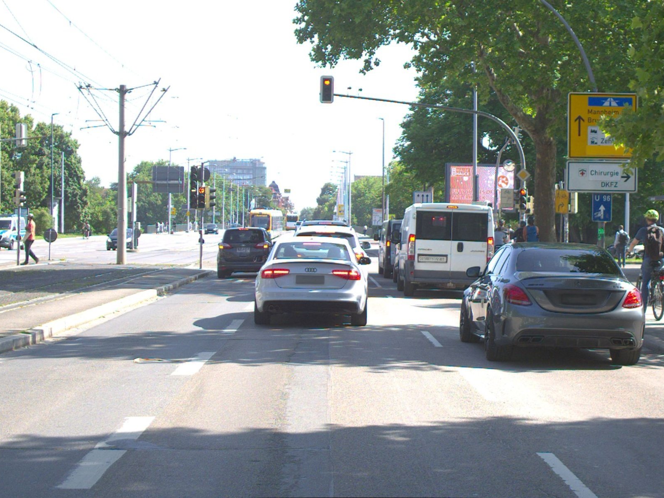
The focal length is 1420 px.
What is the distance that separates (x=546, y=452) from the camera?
999cm

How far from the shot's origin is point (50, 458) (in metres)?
9.48

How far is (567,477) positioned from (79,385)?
635 cm

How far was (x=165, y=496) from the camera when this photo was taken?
812 cm

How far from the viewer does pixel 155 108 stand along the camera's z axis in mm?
57567

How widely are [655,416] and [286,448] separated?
12.3 feet

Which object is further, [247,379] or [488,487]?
[247,379]

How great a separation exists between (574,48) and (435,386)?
25116mm

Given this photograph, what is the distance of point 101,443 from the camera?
33.3ft

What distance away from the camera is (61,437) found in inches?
412

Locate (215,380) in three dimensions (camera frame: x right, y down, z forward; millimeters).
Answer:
(-1162, 1301, 14169)

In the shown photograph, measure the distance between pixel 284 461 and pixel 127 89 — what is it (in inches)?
1960

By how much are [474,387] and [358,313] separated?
8013 millimetres

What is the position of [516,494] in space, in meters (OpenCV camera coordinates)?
(1.09, 1.43, 8.37)

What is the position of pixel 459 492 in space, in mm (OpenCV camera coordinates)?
(754, 1430, 8388)

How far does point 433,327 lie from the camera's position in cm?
2277

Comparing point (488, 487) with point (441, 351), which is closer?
point (488, 487)

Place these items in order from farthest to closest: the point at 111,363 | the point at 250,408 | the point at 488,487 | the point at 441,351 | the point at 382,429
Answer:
the point at 441,351, the point at 111,363, the point at 250,408, the point at 382,429, the point at 488,487

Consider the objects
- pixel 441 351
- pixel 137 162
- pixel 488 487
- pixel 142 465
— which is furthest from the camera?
pixel 137 162

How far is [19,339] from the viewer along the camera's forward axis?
1842 centimetres

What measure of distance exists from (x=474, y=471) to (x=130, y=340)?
11.4m

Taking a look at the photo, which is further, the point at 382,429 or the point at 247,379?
the point at 247,379

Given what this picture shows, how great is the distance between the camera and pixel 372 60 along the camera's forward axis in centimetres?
4216
